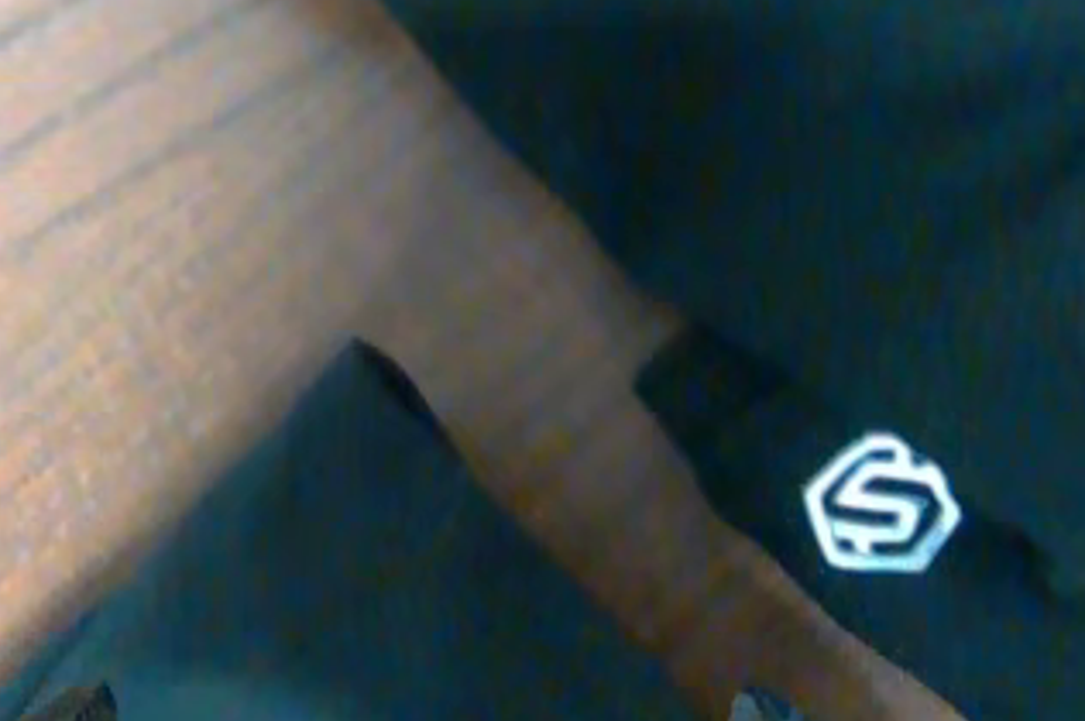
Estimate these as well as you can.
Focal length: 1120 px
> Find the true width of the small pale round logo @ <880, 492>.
16 millimeters
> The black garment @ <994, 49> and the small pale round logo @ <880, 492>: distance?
50 millimeters
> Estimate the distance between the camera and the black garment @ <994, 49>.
119 millimeters
